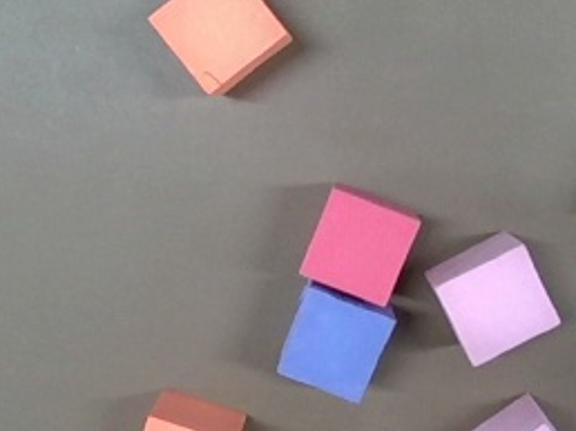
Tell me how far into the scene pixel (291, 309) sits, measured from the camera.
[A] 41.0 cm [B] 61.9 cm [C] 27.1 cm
B
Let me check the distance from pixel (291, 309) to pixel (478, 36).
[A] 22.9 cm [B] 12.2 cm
A
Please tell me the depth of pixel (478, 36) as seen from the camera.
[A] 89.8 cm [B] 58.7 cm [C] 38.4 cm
B
